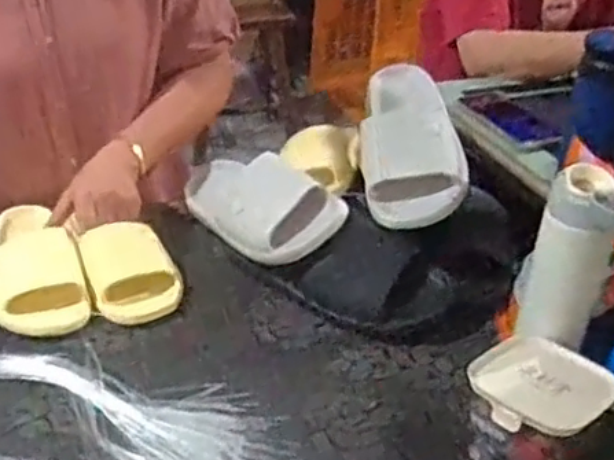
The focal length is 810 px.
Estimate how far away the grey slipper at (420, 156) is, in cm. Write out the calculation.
Edges: (396, 64), (424, 227)
Physical size across the view ~ 19.4 cm
Apparent size = sqrt((424 - 396)**2 + (227 - 64)**2) = 165 px
Depth = focal length * physical size / apparent size = 810 * 19.4 / 165 = 95.2 cm
